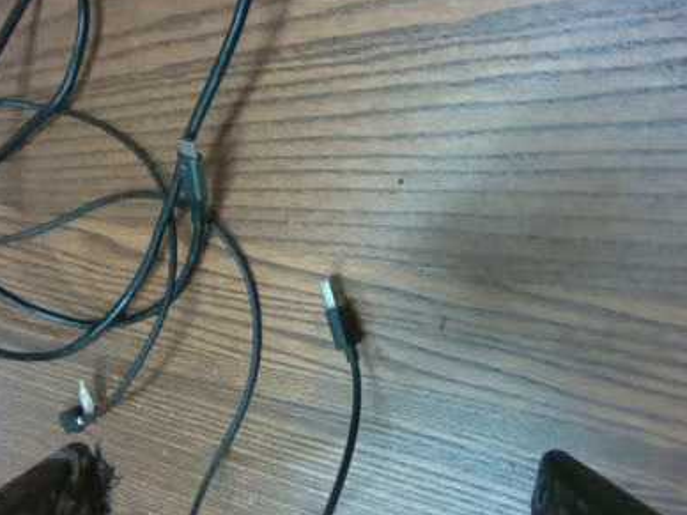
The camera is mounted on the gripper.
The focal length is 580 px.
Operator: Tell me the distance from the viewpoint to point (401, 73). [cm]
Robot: Close to 23.1 cm.
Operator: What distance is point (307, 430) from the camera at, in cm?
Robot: 27.3 cm.
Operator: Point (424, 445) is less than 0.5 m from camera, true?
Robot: yes
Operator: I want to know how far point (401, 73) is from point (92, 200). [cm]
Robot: Around 17.1 cm, point to point.
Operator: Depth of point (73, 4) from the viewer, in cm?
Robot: The depth is 27.9 cm.
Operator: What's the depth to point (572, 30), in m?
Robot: Somewhere near 0.209 m.
